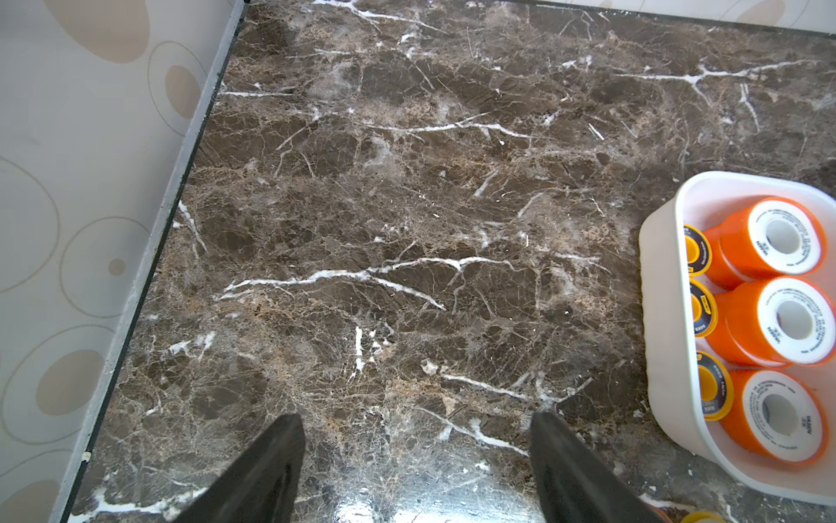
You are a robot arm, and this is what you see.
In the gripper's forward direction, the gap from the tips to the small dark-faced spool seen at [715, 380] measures 13.1 cm.
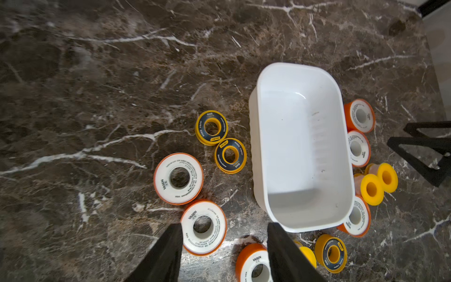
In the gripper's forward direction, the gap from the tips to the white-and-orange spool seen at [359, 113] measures 27.5 cm.
